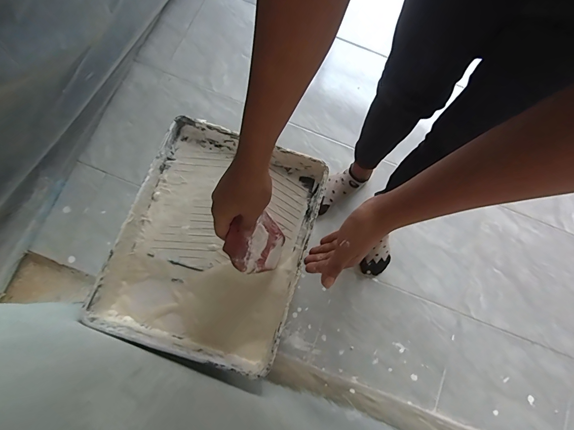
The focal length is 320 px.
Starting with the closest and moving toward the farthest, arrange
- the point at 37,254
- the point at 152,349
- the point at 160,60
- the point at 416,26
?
the point at 152,349 < the point at 416,26 < the point at 37,254 < the point at 160,60

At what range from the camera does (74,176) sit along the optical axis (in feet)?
3.165

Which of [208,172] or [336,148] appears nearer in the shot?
[208,172]

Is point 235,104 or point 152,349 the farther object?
point 235,104

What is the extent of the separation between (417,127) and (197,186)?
55.3cm

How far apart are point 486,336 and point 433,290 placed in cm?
20.4

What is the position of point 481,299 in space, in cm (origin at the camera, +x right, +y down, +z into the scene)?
(60.6, 26.5, 99.8)

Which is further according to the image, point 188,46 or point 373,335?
point 188,46

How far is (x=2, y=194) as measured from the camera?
0.694 m

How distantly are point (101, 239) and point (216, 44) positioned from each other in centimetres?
74.8

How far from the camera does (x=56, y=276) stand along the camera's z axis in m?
0.932

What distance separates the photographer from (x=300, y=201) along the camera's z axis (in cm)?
55.6

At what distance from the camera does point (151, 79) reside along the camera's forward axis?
105.6 centimetres

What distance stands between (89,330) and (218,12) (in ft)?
3.719

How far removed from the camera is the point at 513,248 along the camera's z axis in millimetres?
1086

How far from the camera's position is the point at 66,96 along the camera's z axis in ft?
2.544

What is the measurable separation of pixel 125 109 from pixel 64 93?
0.261 m

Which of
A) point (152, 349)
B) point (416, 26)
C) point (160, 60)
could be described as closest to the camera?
point (152, 349)

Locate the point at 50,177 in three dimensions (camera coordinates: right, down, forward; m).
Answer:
(-0.612, -0.097, 0.840)

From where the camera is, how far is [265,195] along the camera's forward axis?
1.402 feet

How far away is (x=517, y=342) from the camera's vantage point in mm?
972

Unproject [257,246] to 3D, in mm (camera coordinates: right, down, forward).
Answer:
(-45, 48, 492)

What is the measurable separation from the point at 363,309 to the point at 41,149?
944 millimetres
